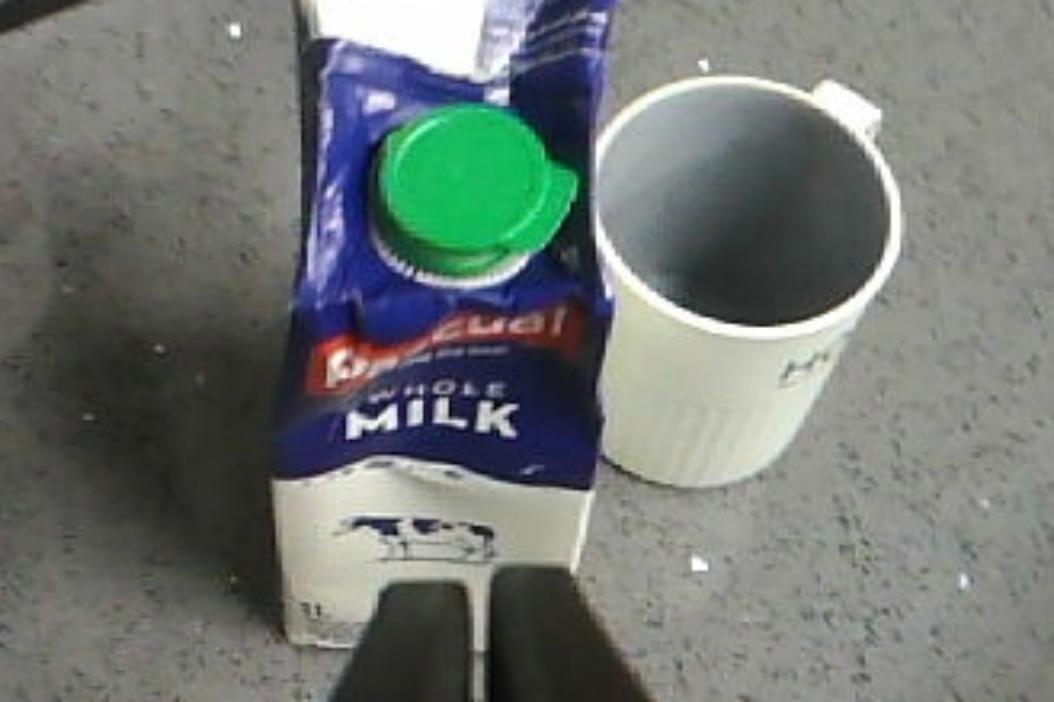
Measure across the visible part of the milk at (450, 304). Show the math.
True span ~ 6.0 cm
Endpoints: (293, 299), (607, 310)
Span in the image = sqrt((607 - 293)**2 + (310 - 299)**2) = 314 px
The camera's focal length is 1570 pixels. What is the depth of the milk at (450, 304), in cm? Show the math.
Depth = focal length * true span / span in the image = 1570 * 6.0 / 314 = 30.0 cm
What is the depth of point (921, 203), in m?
0.521
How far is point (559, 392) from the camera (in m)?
0.315
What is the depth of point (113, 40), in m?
0.546
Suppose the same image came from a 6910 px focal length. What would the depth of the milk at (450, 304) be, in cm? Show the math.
Depth = focal length * true span / span in the image = 6910 * 6.0 / 314 = 132.0 cm
